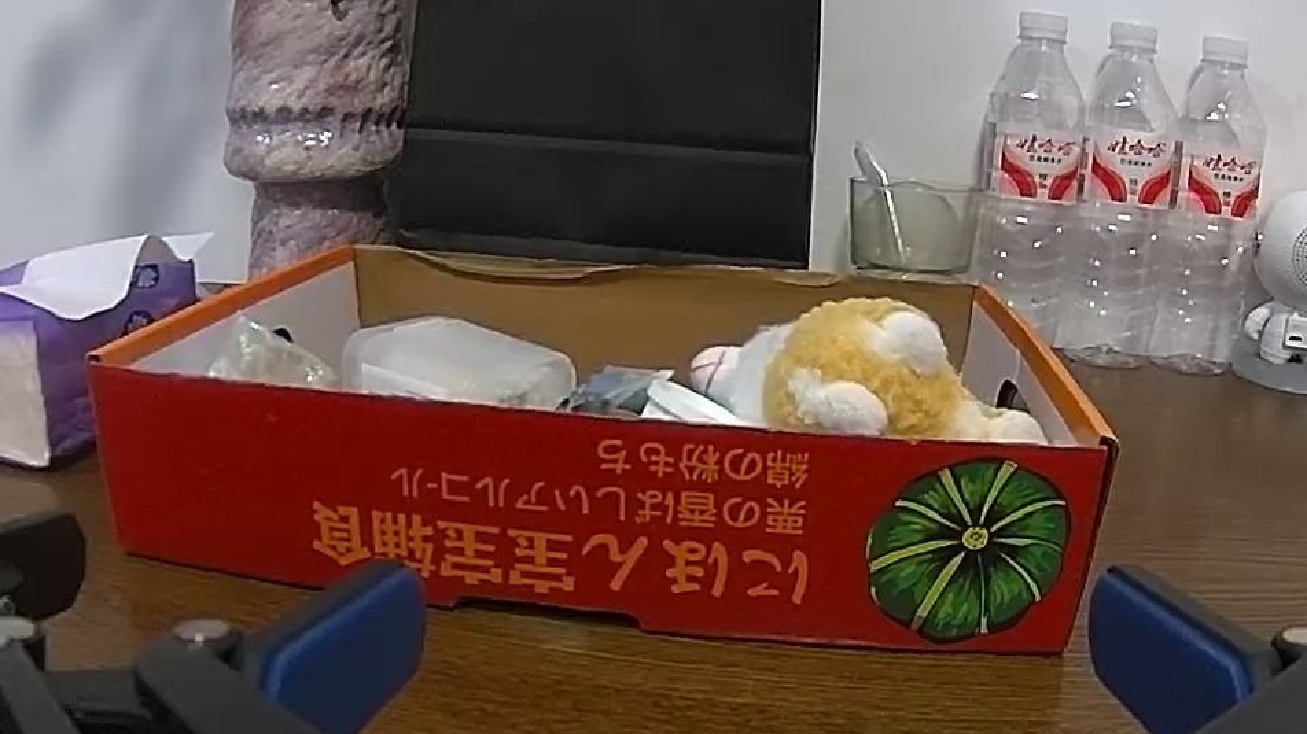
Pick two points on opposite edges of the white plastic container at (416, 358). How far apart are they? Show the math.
True span ≈ 9.6 cm
Edge pixels: (343, 350), (573, 369)
Span in the image = √((573 - 343)² + (369 - 350)²) = 231 px
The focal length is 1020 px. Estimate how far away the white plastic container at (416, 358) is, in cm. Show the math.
Depth = focal length × true span / span in the image = 1020 × 9.6 / 231 = 42.4 cm
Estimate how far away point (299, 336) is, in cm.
44.9
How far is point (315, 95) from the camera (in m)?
0.600
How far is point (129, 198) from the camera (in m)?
0.766
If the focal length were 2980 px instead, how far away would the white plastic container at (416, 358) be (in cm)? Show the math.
Depth = focal length × true span / span in the image = 2980 × 9.6 / 231 = 123.8 cm
